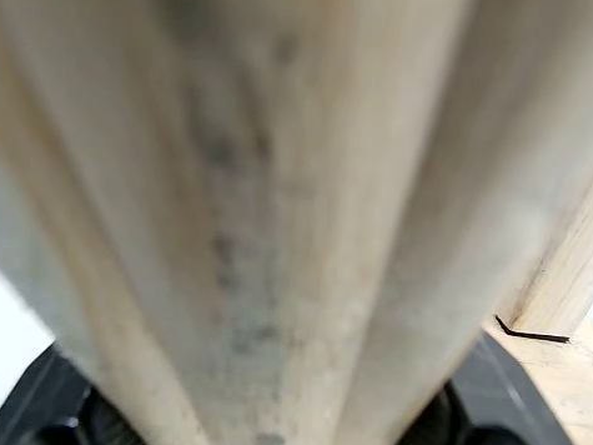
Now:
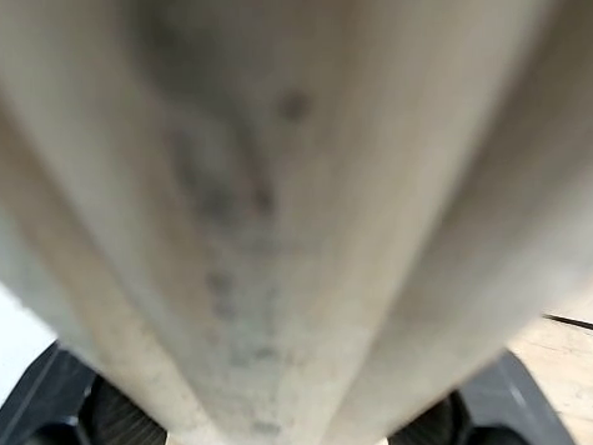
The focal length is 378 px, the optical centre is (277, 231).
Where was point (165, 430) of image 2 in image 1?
on the gripper
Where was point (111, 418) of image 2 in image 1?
on the gripper
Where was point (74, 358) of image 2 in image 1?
on the gripper
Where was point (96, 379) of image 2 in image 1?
on the gripper
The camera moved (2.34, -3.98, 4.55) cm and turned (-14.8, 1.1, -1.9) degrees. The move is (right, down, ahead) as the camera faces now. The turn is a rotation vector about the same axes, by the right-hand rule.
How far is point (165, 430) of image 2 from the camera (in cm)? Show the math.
Match in image 1: it moves with the camera, so can't triangulate
Estimated depth ≈ 7.2 cm
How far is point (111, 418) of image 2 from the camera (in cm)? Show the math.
Match in image 1: it moves with the camera, so can't triangulate
Estimated depth ≈ 6.0 cm
